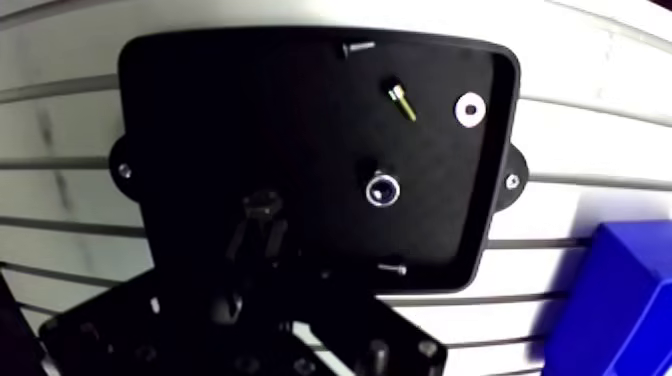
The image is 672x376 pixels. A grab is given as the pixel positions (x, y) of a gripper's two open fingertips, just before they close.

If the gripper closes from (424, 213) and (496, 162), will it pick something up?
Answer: No

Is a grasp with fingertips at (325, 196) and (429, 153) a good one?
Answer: Yes

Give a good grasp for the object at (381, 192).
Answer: [[343, 192], [416, 172]]

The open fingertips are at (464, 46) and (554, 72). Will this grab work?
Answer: No

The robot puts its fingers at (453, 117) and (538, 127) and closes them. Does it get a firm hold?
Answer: Yes

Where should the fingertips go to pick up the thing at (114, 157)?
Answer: [[464, 154], [516, 156]]

